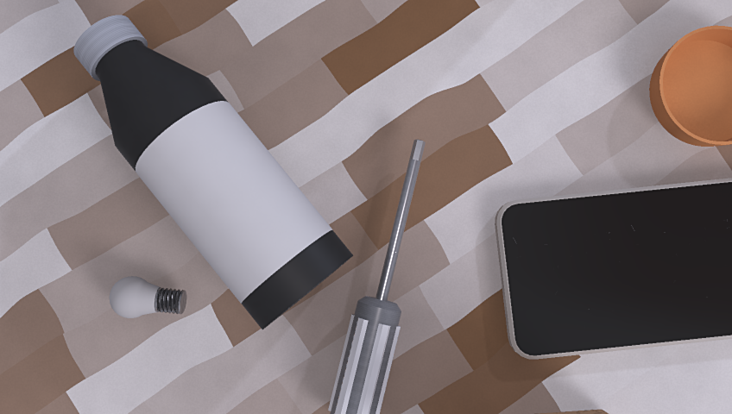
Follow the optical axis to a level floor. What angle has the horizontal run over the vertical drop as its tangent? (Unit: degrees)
4 degrees
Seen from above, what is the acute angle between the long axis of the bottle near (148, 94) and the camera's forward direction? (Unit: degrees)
41 degrees
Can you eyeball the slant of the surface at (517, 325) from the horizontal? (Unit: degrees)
2 degrees
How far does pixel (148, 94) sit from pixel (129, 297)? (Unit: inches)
3.7 inches
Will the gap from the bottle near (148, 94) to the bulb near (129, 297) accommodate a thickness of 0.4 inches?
yes
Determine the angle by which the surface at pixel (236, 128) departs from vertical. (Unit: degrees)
32 degrees
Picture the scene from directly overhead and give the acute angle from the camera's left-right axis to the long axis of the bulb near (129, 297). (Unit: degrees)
5 degrees
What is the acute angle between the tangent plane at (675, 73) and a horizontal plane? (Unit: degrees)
0 degrees
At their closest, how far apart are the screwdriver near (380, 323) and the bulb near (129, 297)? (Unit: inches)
3.1 inches
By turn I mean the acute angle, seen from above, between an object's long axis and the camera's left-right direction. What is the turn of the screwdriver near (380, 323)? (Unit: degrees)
76 degrees
